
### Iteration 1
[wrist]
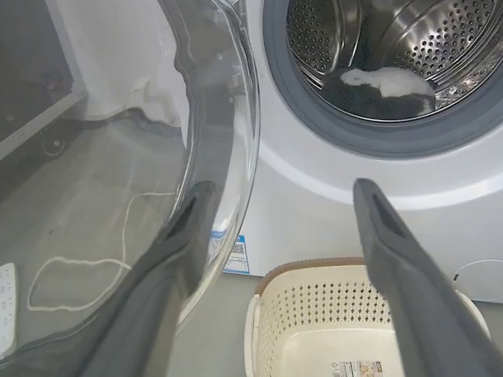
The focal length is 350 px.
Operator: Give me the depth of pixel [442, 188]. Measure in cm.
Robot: About 47.9 centimetres.
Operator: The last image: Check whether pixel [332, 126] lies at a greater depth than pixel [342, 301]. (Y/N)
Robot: N.
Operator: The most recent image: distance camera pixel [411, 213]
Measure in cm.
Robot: Close to 50.0 centimetres.

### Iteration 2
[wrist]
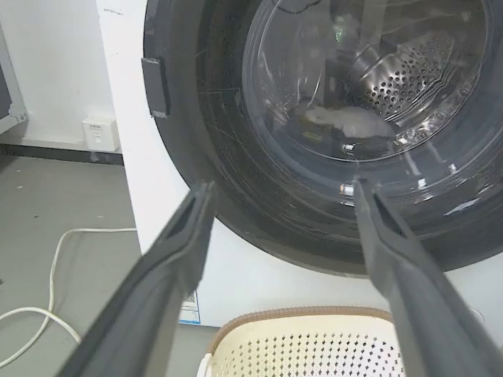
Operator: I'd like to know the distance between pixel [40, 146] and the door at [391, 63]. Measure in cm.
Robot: Around 117.0 centimetres, point to point.
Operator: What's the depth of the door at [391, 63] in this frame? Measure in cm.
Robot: It's about 38.3 centimetres away.
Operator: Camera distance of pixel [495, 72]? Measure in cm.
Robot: Depth: 35.2 centimetres.

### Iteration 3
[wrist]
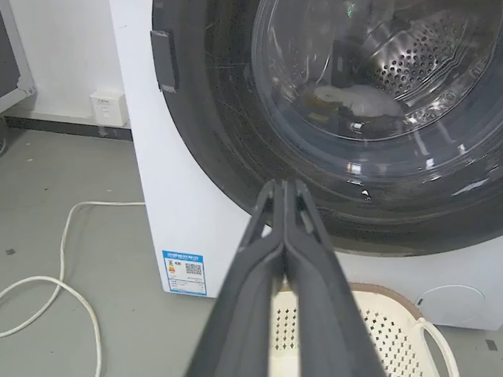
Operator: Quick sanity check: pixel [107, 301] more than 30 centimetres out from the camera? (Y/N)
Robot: Y.
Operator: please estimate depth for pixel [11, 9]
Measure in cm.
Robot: That's 97.1 centimetres.
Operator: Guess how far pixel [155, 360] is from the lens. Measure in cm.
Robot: The depth is 60.0 centimetres.
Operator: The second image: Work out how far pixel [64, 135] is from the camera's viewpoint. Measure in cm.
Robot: About 115.0 centimetres from the camera.

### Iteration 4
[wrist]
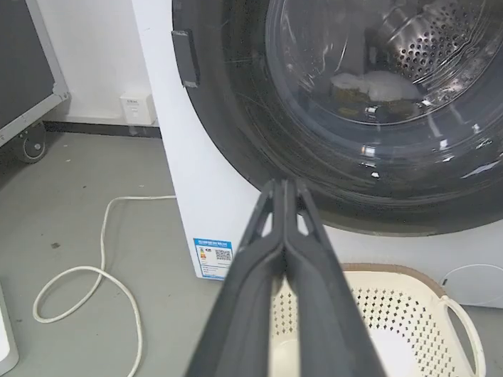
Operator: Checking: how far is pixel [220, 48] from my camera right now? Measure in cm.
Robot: 38.2 centimetres from the camera.
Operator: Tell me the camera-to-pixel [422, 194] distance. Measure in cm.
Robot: 41.8 centimetres, roughly.
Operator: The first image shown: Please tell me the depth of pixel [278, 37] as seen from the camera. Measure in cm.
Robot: The depth is 41.2 centimetres.
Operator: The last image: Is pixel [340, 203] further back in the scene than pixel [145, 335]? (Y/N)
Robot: N.
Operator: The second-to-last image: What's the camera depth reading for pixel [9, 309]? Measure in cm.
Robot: 68.7 centimetres from the camera.
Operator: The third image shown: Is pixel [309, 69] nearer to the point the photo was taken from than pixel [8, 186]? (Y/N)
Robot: Y.
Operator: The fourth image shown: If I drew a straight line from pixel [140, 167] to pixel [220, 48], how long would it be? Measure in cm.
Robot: Close to 77.3 centimetres.
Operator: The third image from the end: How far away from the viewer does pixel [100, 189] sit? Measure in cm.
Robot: Looks like 106.4 centimetres.
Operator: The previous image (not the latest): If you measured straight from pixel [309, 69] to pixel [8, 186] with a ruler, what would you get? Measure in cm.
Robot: About 93.8 centimetres.
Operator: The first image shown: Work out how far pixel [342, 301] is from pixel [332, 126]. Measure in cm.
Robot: ~30.6 centimetres
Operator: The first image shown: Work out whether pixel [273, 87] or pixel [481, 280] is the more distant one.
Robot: Pixel [481, 280] is deeper.
